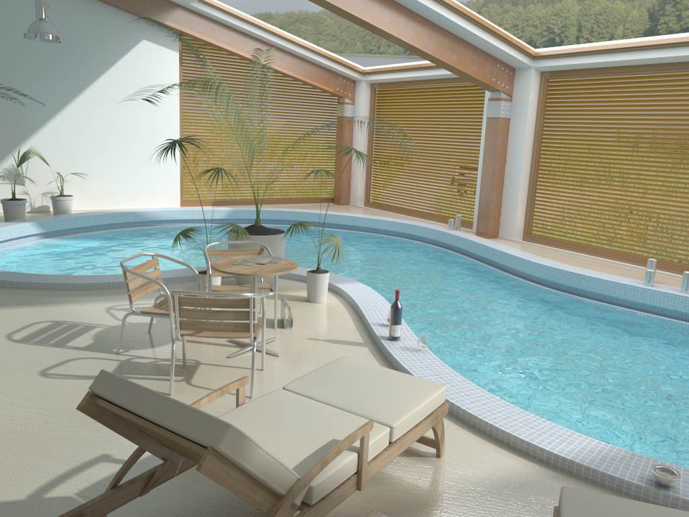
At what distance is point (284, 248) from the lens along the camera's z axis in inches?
269

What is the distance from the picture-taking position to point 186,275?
273 inches

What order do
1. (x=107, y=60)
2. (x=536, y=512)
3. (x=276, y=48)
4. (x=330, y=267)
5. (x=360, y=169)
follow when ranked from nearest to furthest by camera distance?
(x=536, y=512) < (x=330, y=267) < (x=107, y=60) < (x=276, y=48) < (x=360, y=169)

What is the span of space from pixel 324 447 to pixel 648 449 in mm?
2729

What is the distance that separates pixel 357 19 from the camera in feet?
28.6

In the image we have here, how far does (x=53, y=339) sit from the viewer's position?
4.94 metres

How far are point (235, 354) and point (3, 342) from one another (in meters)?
1.89

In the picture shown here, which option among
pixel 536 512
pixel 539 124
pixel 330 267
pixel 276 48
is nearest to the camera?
pixel 536 512

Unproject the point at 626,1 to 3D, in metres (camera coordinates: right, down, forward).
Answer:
(7.49, -6.83, 15.87)

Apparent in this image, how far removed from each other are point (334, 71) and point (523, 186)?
5849 millimetres

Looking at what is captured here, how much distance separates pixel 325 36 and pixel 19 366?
1707 centimetres

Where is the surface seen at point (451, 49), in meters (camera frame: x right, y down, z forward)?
(1.73, -3.40, 9.71)

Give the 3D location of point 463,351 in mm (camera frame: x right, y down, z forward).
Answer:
(1178, 912, 5884)

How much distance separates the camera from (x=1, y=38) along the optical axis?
10714mm

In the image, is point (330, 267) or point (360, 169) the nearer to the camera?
point (330, 267)

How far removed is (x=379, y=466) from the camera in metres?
2.77

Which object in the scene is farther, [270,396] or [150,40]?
[150,40]

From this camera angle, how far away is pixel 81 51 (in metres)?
11.5

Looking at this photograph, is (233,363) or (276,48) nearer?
(233,363)

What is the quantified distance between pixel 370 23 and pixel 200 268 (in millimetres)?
4409

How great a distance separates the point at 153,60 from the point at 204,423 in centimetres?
1180

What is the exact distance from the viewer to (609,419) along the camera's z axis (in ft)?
15.0

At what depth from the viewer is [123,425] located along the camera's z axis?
235 cm
